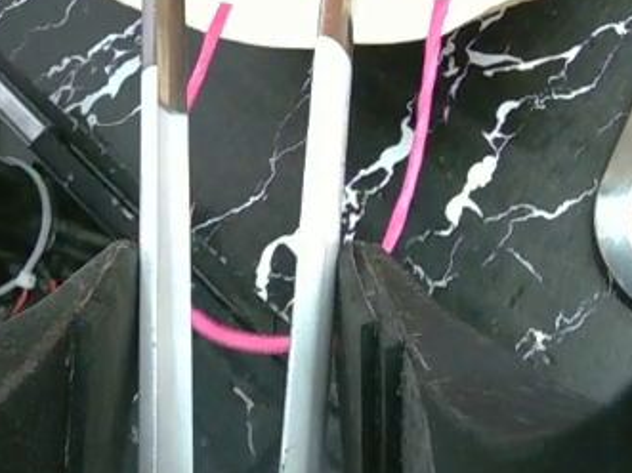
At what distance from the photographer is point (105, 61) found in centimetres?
38.4

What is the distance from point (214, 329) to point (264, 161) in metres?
0.07

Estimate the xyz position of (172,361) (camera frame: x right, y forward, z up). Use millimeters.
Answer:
(-24, 140, -21)

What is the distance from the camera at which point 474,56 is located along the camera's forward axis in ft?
1.06

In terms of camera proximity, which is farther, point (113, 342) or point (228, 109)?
point (228, 109)

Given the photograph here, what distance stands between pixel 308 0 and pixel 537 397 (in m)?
0.22

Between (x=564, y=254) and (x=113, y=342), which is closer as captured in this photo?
(x=113, y=342)

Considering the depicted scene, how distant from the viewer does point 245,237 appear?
1.111 feet

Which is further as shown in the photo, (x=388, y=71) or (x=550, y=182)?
(x=388, y=71)

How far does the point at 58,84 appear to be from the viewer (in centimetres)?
39.0

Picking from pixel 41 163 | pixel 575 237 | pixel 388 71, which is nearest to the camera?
pixel 575 237

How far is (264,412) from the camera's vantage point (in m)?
0.32

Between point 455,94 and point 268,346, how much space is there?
0.12 metres

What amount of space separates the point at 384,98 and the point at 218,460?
15.5cm

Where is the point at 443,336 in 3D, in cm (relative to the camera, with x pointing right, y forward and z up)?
(1.5, 10.1, -1.2)

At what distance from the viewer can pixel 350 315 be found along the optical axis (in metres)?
0.13

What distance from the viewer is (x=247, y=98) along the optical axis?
1.158 ft

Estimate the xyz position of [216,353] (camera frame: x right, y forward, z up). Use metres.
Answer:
(-0.040, 0.334, -0.046)

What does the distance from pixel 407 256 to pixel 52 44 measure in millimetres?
211

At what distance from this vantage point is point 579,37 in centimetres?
31.0

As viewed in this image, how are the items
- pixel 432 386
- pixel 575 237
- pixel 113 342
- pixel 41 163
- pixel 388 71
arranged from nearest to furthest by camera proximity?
pixel 432 386, pixel 113 342, pixel 575 237, pixel 388 71, pixel 41 163

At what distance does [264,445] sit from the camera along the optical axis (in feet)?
1.05

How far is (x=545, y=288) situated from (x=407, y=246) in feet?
0.17
